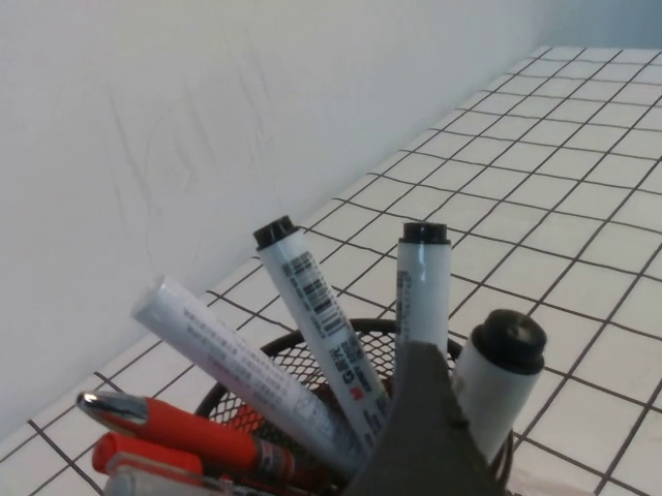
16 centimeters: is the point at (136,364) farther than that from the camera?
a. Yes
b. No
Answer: a
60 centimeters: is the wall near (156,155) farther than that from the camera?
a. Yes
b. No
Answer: b
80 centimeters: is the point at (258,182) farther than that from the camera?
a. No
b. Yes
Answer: a
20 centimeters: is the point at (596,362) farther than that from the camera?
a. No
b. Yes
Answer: b
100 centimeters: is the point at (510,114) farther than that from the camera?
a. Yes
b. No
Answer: b
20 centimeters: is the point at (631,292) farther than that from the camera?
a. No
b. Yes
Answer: b
